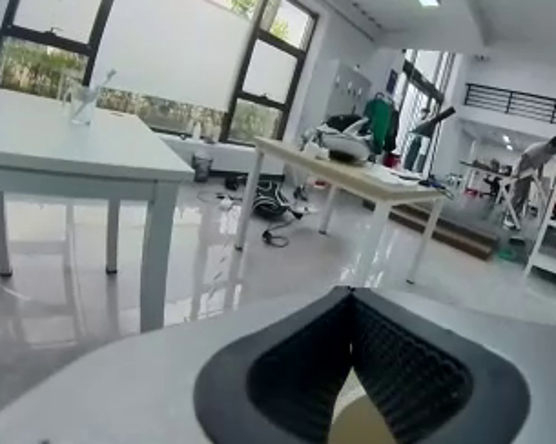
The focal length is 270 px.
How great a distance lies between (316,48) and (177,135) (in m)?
2.15

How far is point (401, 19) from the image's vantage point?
2.92 m

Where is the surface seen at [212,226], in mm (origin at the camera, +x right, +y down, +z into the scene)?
(-475, 40, 2063)

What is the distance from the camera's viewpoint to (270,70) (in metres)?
3.27

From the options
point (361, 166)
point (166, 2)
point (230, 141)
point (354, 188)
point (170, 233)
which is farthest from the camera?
point (230, 141)

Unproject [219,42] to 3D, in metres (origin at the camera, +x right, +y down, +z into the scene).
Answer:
(-0.760, -1.991, 2.750)

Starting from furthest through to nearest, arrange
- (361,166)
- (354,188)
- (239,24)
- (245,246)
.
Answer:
1. (239,24)
2. (245,246)
3. (361,166)
4. (354,188)

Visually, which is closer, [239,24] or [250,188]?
[250,188]

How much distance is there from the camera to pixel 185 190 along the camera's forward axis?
2.61 meters

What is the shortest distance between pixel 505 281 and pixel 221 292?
241.5cm

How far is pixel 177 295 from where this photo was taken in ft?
4.34

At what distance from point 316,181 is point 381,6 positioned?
264.1cm

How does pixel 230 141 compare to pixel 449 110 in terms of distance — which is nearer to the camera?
pixel 449 110

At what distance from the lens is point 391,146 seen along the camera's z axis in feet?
15.09

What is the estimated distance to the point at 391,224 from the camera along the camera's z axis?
10.044 feet

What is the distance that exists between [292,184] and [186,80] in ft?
6.14

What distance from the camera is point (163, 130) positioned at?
2930 mm

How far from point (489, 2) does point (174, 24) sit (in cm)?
345.3

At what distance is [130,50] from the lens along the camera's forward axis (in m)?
2.31

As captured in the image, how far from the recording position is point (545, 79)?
341.4cm

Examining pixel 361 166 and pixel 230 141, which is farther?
pixel 230 141

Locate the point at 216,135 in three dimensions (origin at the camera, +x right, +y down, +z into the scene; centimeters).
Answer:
(-79.0, -103.4, 331.8)

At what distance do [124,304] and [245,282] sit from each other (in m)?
0.60
